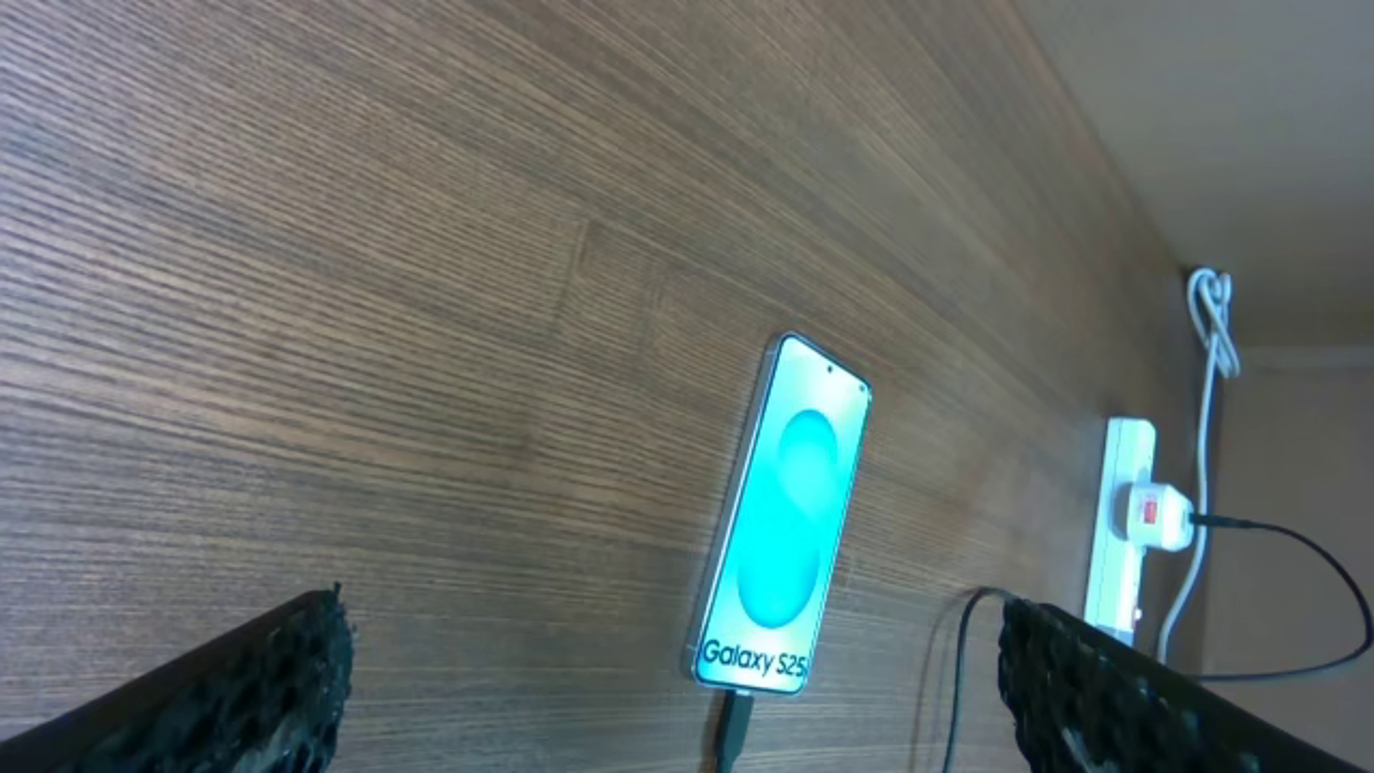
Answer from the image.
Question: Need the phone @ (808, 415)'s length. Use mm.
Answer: The estimated length of the phone @ (808, 415) is 146 mm.

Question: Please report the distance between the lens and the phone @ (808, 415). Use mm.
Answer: The z-distance from the camera to the phone @ (808, 415) is 304 mm.

